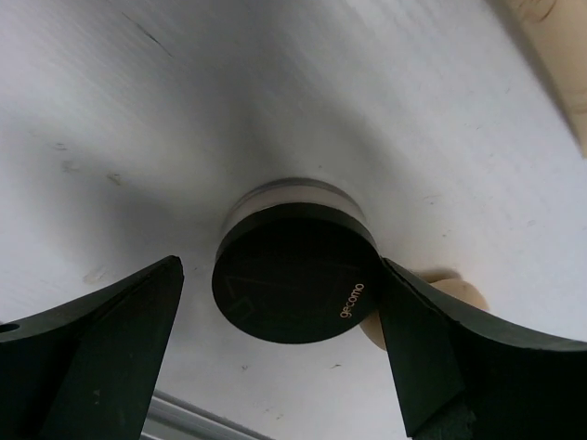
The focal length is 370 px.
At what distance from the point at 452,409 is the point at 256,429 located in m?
0.197

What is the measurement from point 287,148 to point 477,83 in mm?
66

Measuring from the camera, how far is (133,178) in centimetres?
13.2

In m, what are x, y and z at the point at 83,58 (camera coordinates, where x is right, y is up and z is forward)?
(-0.063, 0.049, 0.108)

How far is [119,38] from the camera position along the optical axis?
4.17 inches

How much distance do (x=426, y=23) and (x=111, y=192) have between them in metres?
0.120

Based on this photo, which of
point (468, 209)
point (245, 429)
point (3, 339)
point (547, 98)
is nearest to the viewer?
point (3, 339)

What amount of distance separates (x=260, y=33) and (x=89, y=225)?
9.7 cm

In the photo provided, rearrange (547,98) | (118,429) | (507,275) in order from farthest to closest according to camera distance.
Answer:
1. (507,275)
2. (547,98)
3. (118,429)

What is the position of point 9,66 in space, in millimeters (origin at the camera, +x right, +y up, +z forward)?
(-85, 46, 109)

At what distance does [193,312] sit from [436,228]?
0.116 m

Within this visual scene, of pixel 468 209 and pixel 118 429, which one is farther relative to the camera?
pixel 468 209

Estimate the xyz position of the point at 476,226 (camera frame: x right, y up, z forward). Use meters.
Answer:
(0.076, -0.003, 0.150)

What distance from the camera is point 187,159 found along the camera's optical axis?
12.8 centimetres

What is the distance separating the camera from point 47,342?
0.066 meters

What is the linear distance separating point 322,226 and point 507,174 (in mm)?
77

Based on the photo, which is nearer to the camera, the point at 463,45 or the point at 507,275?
the point at 463,45

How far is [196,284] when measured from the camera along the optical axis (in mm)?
162

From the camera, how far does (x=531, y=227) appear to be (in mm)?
152

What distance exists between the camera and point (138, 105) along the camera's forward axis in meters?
0.117

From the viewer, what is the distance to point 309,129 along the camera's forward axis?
12.4cm

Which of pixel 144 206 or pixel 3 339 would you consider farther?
pixel 144 206

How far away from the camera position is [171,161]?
5.05 inches
